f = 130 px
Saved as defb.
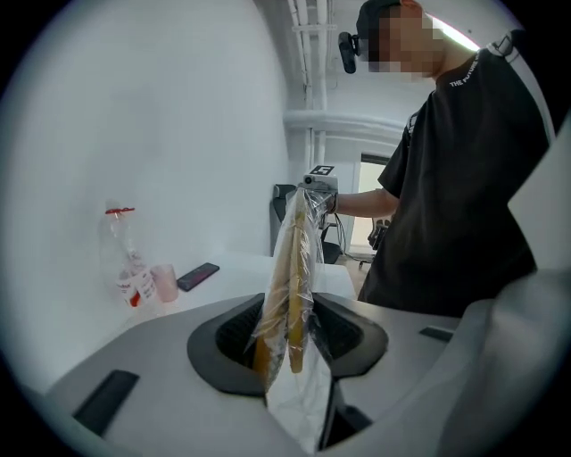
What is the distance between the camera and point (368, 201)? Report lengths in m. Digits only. 0.346
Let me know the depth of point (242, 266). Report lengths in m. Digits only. 0.541
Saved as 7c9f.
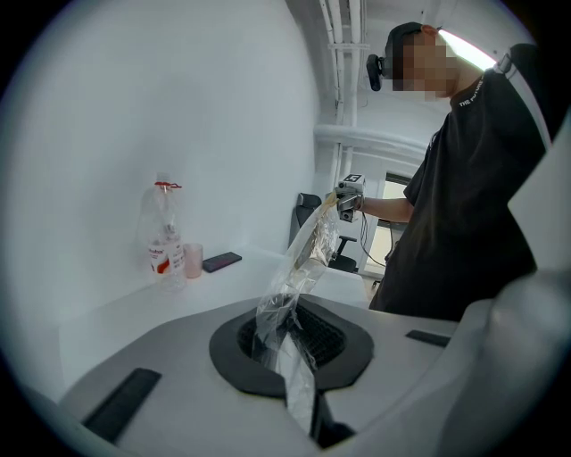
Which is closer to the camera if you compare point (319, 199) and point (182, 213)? point (182, 213)
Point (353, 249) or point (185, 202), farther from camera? point (353, 249)
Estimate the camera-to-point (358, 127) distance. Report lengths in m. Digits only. 1.395
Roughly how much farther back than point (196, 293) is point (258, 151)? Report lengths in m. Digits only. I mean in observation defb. 0.575
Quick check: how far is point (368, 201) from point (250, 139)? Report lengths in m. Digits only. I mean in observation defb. 0.827
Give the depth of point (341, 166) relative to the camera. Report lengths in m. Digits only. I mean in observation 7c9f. 1.914
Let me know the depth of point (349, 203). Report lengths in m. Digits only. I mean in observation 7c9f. 0.372
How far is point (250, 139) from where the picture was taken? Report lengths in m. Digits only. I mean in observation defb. 0.784
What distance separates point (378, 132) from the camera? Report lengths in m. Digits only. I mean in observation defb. 1.419
